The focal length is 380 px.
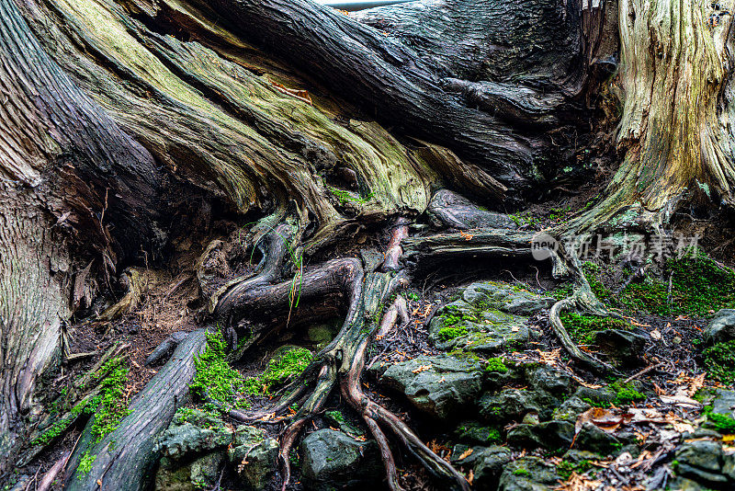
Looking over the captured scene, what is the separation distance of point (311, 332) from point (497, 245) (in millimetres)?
2238

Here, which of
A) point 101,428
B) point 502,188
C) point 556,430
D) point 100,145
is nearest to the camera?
point 556,430

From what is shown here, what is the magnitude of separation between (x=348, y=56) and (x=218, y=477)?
5270 mm

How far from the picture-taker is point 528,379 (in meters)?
2.58

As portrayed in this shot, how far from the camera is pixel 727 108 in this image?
4.02 m

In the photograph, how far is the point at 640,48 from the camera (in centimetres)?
468

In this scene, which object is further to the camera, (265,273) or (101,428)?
(265,273)

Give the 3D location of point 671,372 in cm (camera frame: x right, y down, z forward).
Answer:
(203, 85, 257)

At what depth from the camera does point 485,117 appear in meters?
5.49

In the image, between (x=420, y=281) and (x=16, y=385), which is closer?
(x=16, y=385)

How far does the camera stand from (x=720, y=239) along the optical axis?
11.6 ft

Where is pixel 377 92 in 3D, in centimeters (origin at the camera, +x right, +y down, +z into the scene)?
(14, -224, 563)

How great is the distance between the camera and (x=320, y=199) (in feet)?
15.5

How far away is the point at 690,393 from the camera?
7.63 ft

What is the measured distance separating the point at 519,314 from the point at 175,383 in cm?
307

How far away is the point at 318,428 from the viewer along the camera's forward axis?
9.71ft

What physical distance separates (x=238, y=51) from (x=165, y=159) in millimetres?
2426

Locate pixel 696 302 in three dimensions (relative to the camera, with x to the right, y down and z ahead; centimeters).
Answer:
(275, 48, 321)

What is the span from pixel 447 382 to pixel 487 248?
6.23 ft

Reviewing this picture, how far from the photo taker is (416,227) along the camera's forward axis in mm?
4859

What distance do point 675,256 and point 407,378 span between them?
9.16 feet

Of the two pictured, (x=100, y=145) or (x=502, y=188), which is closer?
(x=100, y=145)

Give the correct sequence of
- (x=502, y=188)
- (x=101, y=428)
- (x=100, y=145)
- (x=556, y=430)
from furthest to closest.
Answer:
(x=502, y=188) > (x=100, y=145) > (x=101, y=428) > (x=556, y=430)
